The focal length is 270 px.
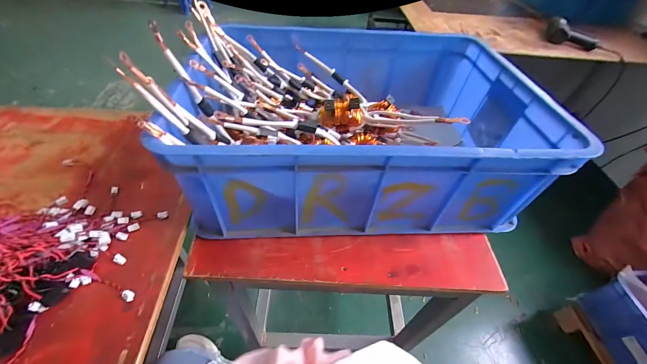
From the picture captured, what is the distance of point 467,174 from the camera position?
14.97 inches

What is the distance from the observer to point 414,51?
2.107ft

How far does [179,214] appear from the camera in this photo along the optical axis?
463mm

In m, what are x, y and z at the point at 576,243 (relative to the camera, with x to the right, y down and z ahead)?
(1.148, 0.281, 1.237)

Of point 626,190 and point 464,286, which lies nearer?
point 464,286

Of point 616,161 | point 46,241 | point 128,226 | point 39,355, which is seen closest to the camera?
point 39,355

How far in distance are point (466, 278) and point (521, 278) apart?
866 millimetres

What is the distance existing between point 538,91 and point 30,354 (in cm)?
81.7

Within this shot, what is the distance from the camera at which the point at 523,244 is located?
1.110 metres

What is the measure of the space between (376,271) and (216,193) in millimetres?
273

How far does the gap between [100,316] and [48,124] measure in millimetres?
473

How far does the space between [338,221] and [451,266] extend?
202 mm

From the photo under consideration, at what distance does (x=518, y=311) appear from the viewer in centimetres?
105.7

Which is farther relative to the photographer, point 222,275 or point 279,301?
point 279,301

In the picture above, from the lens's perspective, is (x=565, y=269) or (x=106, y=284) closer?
(x=106, y=284)

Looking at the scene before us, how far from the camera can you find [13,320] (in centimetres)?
32.9

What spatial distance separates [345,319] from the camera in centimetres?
97.8

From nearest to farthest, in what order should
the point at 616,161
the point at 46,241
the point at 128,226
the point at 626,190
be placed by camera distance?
the point at 46,241 → the point at 128,226 → the point at 626,190 → the point at 616,161

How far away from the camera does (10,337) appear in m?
0.324

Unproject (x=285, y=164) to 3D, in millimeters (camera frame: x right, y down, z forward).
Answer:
(-48, -22, 349)

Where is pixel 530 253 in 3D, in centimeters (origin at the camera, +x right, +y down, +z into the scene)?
(82.5, 28.6, 108.7)

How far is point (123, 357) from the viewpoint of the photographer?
0.329m

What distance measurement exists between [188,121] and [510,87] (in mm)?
570
